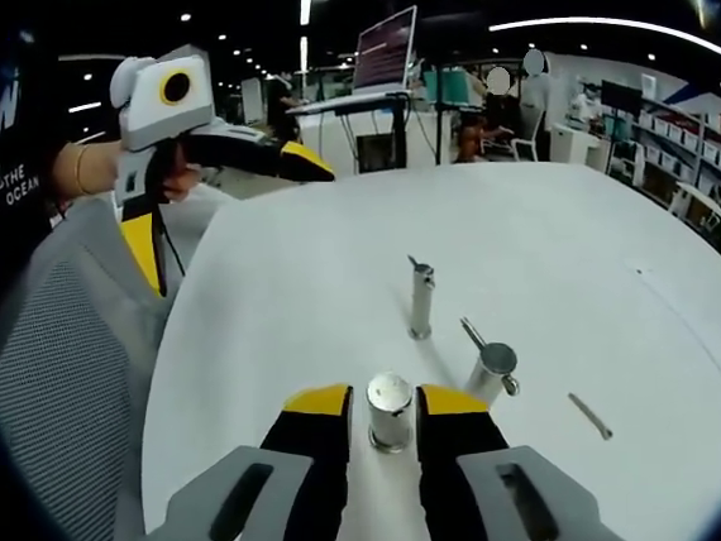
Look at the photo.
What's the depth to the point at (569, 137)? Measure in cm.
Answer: 220.1 centimeters
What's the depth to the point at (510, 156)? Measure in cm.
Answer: 197.2 centimeters
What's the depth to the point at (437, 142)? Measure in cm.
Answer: 168.3 centimeters
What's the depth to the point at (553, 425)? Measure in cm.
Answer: 12.2 centimeters
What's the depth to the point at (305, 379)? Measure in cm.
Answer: 18.1 centimeters
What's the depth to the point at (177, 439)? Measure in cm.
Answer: 13.4 centimeters
